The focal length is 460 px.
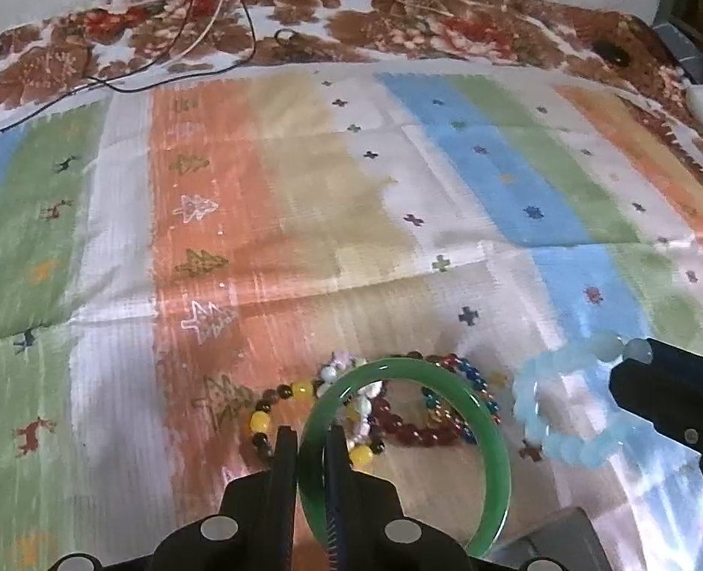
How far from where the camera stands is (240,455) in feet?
0.846

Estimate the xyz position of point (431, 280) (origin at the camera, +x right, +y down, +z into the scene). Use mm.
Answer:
(65, -5, 369)

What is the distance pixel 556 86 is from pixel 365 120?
1.455 feet

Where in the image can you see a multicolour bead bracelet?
(458, 373)

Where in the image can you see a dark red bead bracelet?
(413, 432)

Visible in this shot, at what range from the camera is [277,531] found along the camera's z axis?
0.074 m

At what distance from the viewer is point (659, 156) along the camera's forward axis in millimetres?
638

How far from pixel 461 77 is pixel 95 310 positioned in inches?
24.82

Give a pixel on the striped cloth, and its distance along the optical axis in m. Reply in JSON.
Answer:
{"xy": [226, 197], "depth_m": 0.415}

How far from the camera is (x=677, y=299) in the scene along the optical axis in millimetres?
407

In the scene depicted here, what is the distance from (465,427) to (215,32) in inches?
28.27

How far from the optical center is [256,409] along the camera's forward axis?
0.281m

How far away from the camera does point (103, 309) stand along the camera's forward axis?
313 millimetres

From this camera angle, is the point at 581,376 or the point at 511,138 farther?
the point at 511,138

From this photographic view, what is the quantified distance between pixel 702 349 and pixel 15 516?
600mm

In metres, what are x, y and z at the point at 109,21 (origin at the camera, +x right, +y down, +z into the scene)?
(-0.440, -0.519, 0.683)

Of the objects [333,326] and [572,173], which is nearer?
[333,326]

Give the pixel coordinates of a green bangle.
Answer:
(497, 459)

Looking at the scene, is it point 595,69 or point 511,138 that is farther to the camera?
point 595,69

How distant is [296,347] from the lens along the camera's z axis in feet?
1.041

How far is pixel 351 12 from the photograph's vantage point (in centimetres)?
75.7
